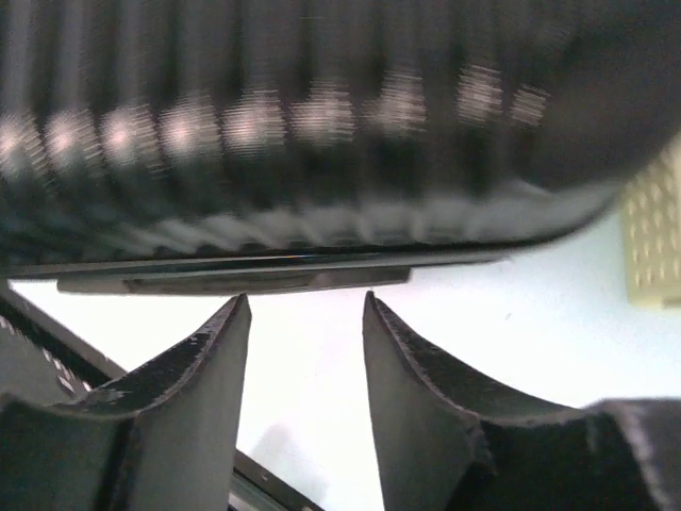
(1) delta depth the spot at x=650, y=302 vs the spot at x=261, y=103? In millimetres, please. Digits only.
Solution: 151
(2) camera to the spot at x=658, y=247 distance pls
In millimetres, please. Digits only.
Solution: 263
(3) Can you estimate how far the spot at x=663, y=157 is from the spot at x=261, y=103? In millimetres, please. Digits only.
Solution: 116
(4) What's the distance to the spot at x=488, y=272 from the camera position? In millimetres, please. Digits only.
Solution: 322
